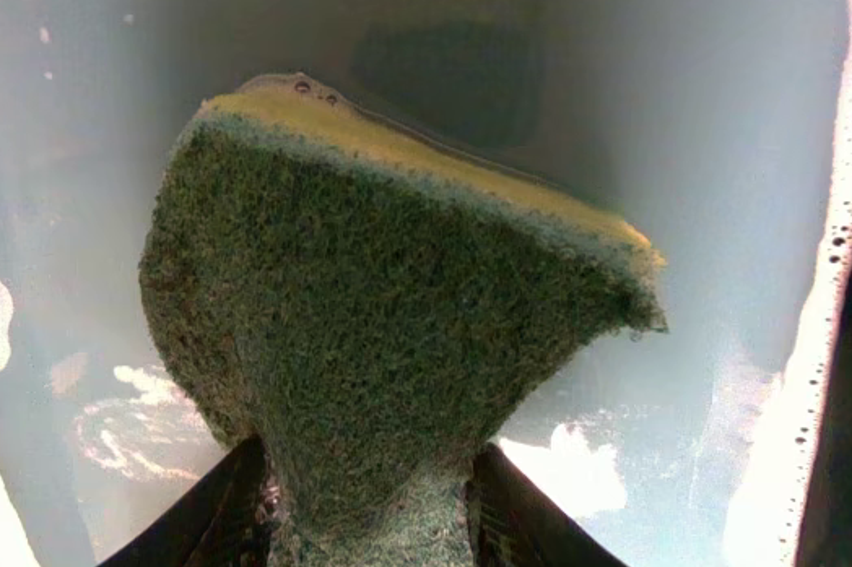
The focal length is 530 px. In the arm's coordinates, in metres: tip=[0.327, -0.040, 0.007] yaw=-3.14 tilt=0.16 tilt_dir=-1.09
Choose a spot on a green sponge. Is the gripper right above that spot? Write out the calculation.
Green sponge: at (381, 283)
Spot straight below the gripper: (362, 469)
Offset right in the picture ≈ 0.003 m
Offset up in the picture ≈ 0.040 m
Picture right, in the arm's axes = (cos(yaw), sin(yaw)) = (cos(-3.14), sin(-3.14)) = (-1.000, -0.002)
Picture up, in the arm's axes = (-sin(yaw), cos(yaw)) = (0.002, -1.000)
Move = offset right × picture right + offset up × picture up = 0.003 × (-1.000, -0.002) + 0.040 × (0.002, -1.000) = (-0.003, -0.040) m
New position = tip + move = (0.327, -0.040) + (-0.003, -0.040) = (0.324, -0.080) m
Distance to move = √((-0.003)² + (-0.040)²) = 0.040 m
Lined up (within 0.02 m)? 0.040 ≥ 0.02, so no
